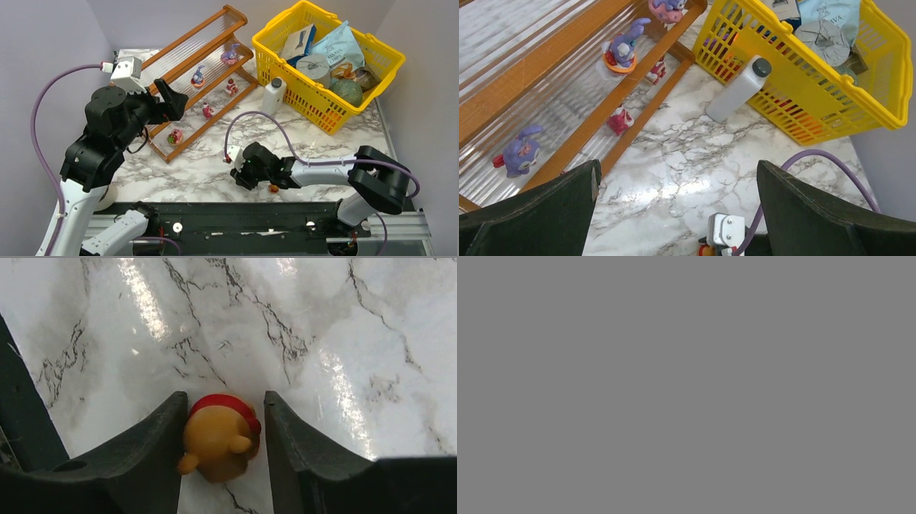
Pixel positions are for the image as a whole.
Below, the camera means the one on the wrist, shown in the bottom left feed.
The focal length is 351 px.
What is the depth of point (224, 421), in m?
0.12
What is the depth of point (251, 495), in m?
0.16
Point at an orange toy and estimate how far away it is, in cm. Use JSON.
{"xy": [215, 446], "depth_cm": 11.1}
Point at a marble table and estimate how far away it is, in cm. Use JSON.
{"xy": [379, 272], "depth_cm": 14.6}
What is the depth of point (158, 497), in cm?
9.3
